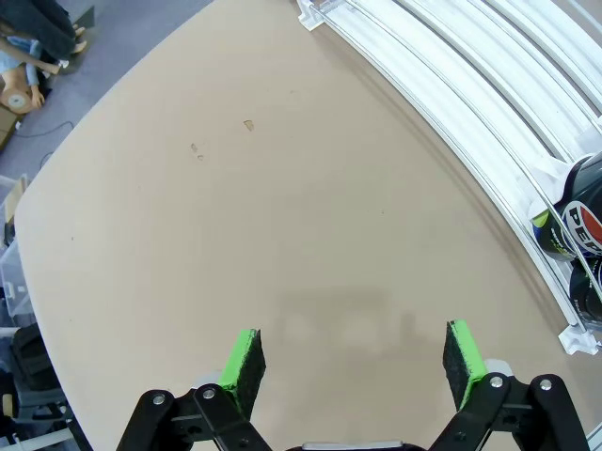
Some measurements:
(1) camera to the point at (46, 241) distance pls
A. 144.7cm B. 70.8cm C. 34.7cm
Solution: C
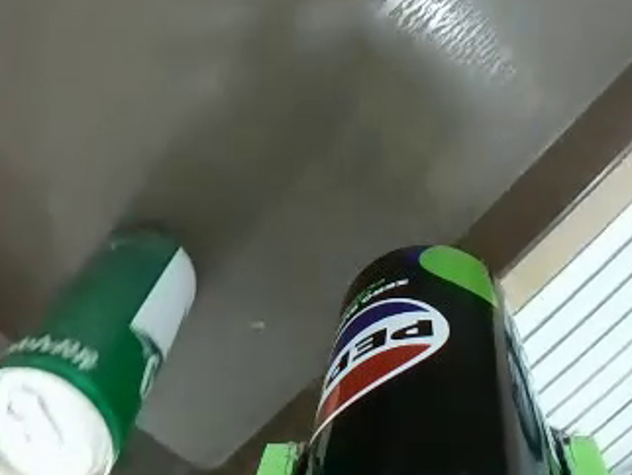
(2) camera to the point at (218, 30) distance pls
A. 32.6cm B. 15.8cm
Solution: A
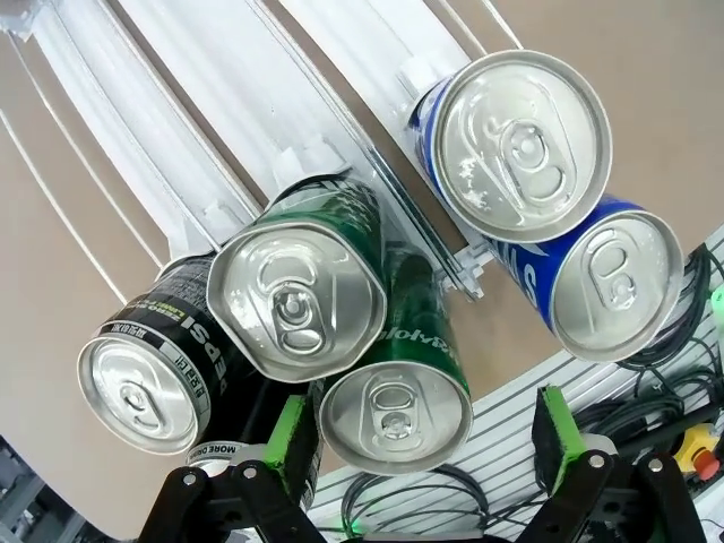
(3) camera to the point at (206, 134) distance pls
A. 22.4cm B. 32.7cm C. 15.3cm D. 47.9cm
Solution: A
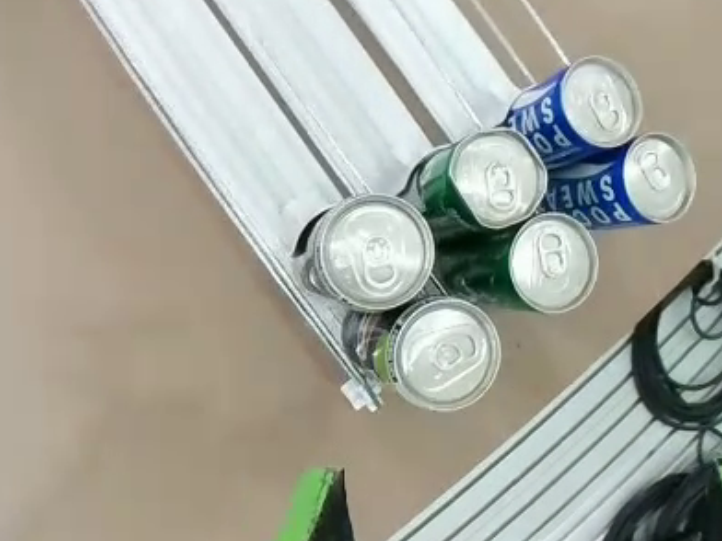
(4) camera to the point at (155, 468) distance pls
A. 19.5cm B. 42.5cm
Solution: B
